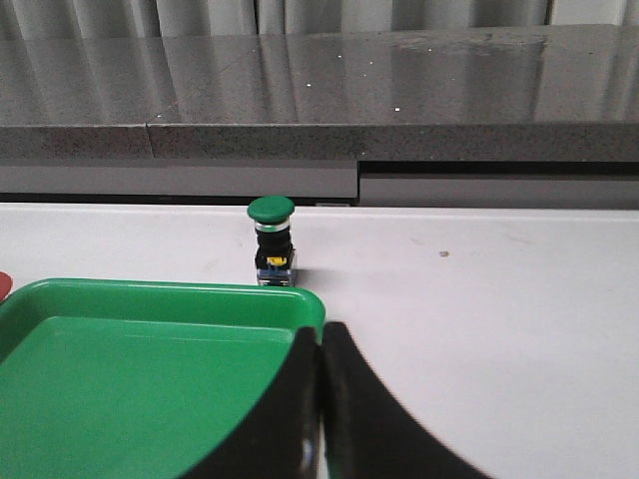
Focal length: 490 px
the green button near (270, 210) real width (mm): 37
